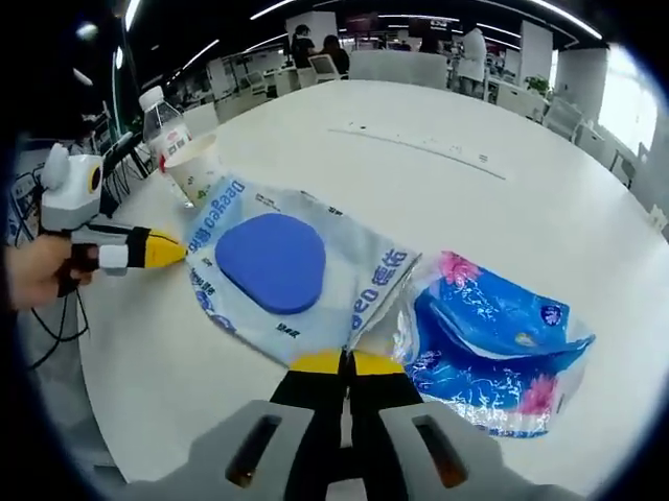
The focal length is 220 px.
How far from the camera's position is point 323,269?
0.148 metres

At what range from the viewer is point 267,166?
10.86 inches

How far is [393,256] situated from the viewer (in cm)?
14.4

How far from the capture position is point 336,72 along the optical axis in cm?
206.3

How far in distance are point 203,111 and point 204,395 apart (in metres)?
2.171

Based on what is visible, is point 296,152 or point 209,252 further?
point 296,152

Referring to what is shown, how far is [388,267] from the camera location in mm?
140

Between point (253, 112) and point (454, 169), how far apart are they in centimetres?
63.3

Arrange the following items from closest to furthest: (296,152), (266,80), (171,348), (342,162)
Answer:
(171,348), (342,162), (296,152), (266,80)

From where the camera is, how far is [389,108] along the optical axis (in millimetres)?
404

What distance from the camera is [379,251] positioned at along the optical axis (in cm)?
15.1

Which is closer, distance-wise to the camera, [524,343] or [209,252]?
[524,343]

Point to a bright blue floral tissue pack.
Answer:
(490,350)

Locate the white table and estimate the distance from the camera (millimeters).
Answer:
[503,157], 256 millimeters

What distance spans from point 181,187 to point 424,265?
0.241m

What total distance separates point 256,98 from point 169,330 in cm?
492.6

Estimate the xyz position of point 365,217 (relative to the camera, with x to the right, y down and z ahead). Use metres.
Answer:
(0.018, -0.032, 0.193)

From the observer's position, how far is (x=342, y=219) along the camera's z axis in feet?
0.563

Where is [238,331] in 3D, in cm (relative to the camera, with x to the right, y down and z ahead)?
(-7.2, 5.3, 13.1)
